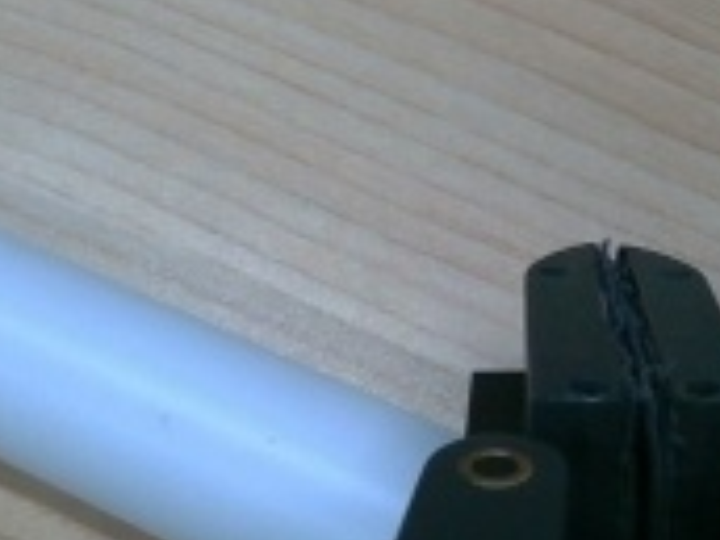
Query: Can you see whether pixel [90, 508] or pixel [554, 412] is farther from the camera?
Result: Pixel [90, 508].
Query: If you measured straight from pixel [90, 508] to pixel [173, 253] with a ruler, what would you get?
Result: Around 3.7 cm.
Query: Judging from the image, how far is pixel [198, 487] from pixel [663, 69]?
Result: Around 9.8 cm.
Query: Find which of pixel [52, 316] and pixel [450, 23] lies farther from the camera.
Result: Pixel [450, 23].
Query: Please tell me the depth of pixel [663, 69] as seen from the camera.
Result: Around 14.3 cm.
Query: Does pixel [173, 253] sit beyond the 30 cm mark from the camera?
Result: No.
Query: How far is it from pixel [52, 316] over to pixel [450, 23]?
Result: Around 7.6 cm.
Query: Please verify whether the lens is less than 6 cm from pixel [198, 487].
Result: No.
